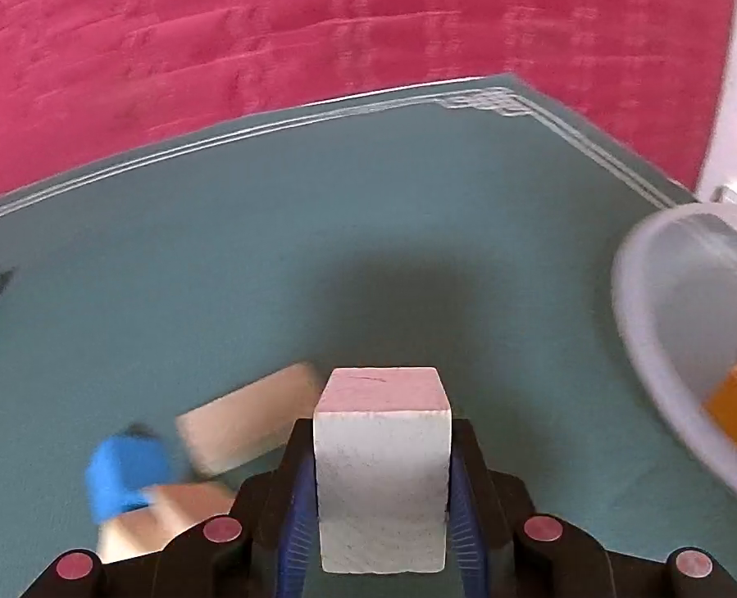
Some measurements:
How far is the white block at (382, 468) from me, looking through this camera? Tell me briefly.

In camera coordinates, the white block at (382, 468) has a depth of 110mm.

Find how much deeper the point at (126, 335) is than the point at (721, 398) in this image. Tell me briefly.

The depth of the point at (126, 335) exceeds that of the point at (721, 398) by 66mm.

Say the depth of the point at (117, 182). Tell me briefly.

The camera is separated from the point at (117, 182) by 378mm.

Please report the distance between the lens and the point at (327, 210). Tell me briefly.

Along the camera's viewing axis, the point at (327, 210) is 329mm out.

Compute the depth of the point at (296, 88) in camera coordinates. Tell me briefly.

The depth of the point at (296, 88) is 463mm.

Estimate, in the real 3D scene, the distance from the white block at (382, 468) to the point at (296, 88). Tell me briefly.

The white block at (382, 468) and the point at (296, 88) are 436mm apart.

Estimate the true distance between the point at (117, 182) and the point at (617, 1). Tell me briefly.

The vector from the point at (117, 182) to the point at (617, 1) has a length of 616mm.

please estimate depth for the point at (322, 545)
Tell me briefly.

The point at (322, 545) has a depth from the camera of 113mm.

